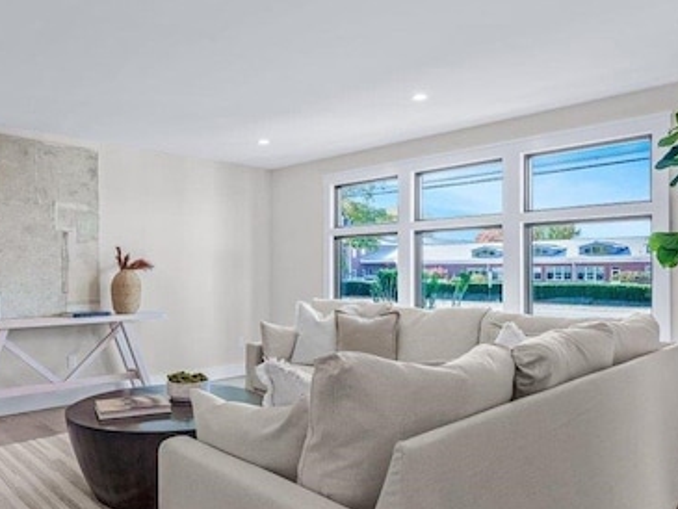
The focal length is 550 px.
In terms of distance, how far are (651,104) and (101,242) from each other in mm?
4326

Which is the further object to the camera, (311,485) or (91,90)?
(91,90)

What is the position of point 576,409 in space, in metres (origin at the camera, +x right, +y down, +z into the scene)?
(0.76, 0.51, 1.86)

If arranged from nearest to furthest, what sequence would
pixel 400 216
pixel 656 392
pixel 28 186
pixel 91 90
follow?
1. pixel 656 392
2. pixel 91 90
3. pixel 28 186
4. pixel 400 216

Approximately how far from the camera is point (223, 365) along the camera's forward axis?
228 inches

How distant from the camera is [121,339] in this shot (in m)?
4.73

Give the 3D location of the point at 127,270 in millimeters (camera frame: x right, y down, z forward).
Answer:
(-1873, 144, 4633)

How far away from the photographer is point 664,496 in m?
2.64

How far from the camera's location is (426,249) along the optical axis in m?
5.17

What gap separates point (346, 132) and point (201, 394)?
347 centimetres

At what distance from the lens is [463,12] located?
2.68 meters

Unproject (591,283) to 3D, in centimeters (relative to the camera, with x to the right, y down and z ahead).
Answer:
(179, 23, 420)

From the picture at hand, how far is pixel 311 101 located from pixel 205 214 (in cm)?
225

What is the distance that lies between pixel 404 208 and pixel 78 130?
9.63 feet

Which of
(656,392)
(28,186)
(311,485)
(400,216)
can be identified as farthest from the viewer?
(400,216)

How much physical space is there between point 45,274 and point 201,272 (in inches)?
65.1

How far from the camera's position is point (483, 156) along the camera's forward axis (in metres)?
4.69

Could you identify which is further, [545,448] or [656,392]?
[656,392]

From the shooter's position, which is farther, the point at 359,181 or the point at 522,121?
the point at 359,181

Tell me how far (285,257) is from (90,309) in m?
2.25

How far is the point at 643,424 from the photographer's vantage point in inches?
93.7

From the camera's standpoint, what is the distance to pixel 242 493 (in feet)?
4.45

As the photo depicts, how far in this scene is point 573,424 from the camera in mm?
1830
